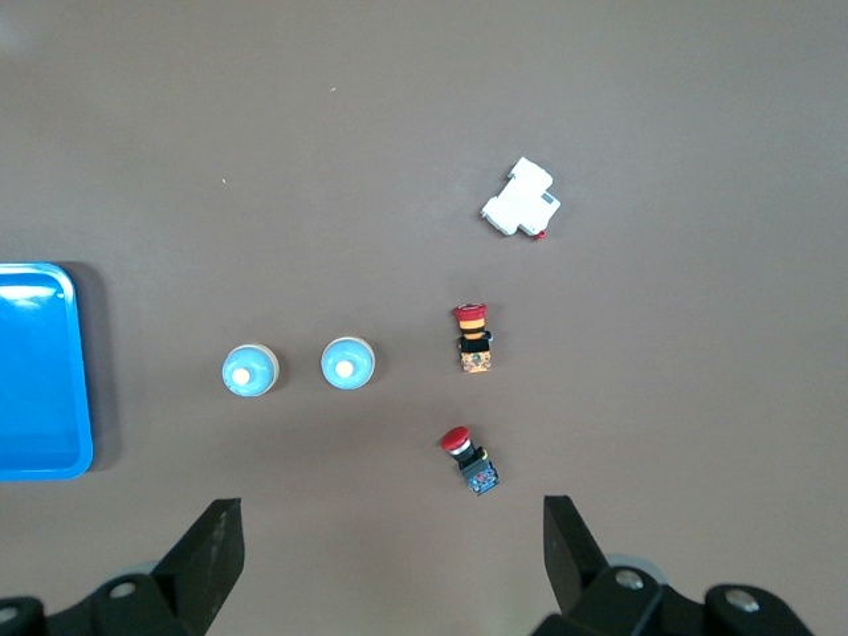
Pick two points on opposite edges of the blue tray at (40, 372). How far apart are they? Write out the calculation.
Real size ≈ 26.9 cm
Edge pixels: (47, 263), (47, 480)
Apparent size = 480 - 263 = 217 px
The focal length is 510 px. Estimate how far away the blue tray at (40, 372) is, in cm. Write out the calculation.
Depth = focal length × real size / apparent size = 510 × 26.9 / 217 = 63.2 cm
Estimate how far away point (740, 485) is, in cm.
63.6
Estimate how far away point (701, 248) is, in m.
0.601
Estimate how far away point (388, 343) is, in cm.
62.3
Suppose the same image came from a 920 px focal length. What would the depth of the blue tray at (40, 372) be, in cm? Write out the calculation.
Depth = focal length × real size / apparent size = 920 × 26.9 / 217 = 114.0 cm
